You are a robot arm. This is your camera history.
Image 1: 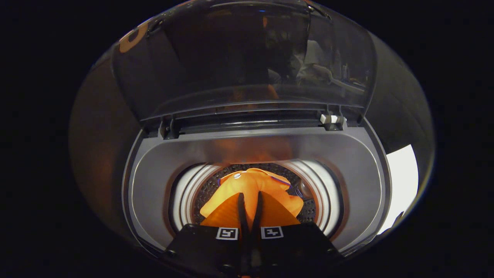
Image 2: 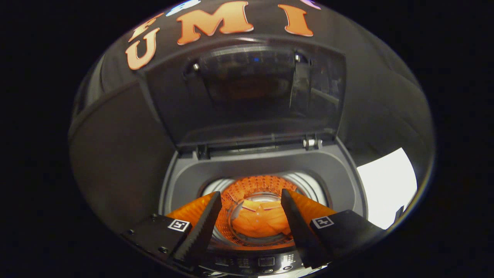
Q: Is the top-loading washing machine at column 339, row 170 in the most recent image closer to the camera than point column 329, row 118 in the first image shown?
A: No.
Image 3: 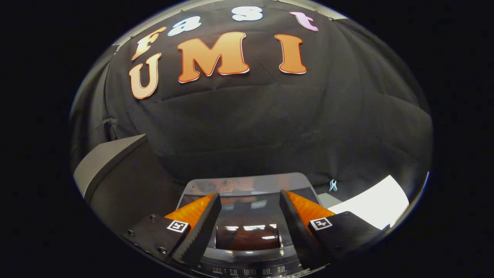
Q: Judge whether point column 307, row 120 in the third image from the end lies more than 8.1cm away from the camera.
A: Yes.
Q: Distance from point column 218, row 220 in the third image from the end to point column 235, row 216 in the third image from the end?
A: About 1.4cm.
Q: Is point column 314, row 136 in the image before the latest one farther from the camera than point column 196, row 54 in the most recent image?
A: No.
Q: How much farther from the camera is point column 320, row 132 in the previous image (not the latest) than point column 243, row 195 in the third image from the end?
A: 15.5cm.
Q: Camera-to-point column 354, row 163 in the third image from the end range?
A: About 15.6cm.
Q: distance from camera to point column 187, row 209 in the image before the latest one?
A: About 8.8cm.
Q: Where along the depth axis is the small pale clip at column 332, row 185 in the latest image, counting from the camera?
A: About 100.4cm.
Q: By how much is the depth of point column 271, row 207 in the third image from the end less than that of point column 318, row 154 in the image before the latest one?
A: 17.2cm.
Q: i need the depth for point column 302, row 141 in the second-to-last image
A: About 29.3cm.
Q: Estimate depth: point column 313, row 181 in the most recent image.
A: About 99.5cm.
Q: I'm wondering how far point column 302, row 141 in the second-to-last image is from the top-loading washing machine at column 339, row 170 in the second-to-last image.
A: About 12.9cm.
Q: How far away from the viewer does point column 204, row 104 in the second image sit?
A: About 24.3cm.
